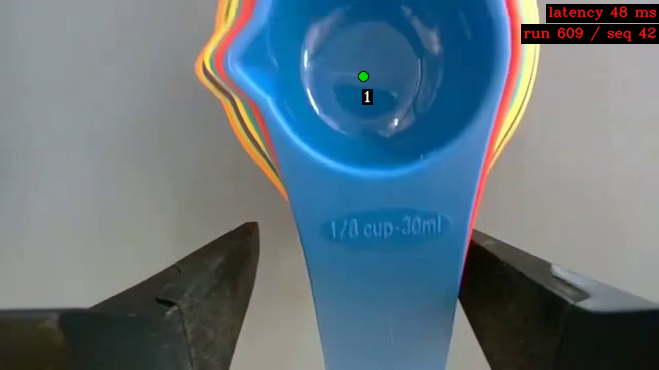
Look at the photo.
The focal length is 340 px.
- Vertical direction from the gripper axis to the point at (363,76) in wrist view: Up.
